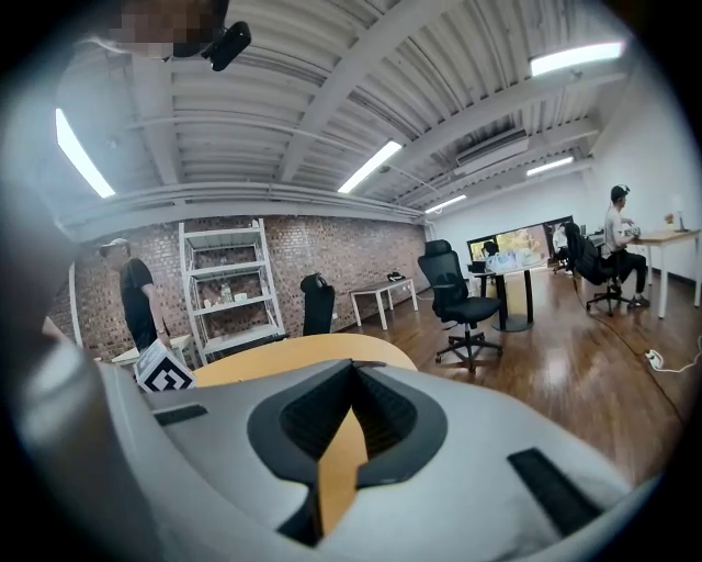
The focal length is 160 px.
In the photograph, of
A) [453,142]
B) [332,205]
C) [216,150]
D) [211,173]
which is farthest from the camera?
[332,205]

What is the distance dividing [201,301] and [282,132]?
2354 mm

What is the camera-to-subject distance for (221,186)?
165.5 cm

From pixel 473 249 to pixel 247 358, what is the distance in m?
5.91

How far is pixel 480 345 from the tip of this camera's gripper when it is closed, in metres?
1.85

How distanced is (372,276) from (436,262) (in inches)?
88.51

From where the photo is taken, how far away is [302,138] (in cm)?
151.8

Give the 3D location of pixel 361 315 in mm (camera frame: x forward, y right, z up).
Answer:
(3444, 253, -721)

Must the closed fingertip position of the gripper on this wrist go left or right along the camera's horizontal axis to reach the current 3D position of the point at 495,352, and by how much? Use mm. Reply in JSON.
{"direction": "right", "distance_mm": 1428}

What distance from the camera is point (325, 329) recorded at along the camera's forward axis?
3.964 ft

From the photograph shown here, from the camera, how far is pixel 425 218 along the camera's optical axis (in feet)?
16.72

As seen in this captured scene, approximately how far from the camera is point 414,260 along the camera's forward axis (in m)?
5.01

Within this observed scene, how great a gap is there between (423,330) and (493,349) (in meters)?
1.03

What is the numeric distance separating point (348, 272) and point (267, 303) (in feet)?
5.50

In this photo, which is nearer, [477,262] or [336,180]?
[477,262]

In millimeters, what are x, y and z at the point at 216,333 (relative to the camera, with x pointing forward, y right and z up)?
(1851, -1775, -698)

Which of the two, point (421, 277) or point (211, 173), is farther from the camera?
point (421, 277)

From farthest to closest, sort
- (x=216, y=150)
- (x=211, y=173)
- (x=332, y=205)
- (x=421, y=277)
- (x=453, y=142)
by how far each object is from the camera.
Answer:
(x=421, y=277)
(x=332, y=205)
(x=453, y=142)
(x=211, y=173)
(x=216, y=150)

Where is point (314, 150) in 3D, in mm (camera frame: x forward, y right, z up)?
(2020, -500, 1860)

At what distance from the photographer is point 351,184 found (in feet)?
7.32

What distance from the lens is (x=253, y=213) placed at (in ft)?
7.72

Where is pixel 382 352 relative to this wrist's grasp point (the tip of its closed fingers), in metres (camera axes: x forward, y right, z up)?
(0.439, 0.120, -0.194)

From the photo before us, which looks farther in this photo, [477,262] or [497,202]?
[497,202]

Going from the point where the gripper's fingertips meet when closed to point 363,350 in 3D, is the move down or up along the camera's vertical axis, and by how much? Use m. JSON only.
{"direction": "down", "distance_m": 0.203}

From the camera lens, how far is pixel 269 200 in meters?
2.50

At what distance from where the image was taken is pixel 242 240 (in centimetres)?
203.2

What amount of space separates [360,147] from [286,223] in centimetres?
171.6
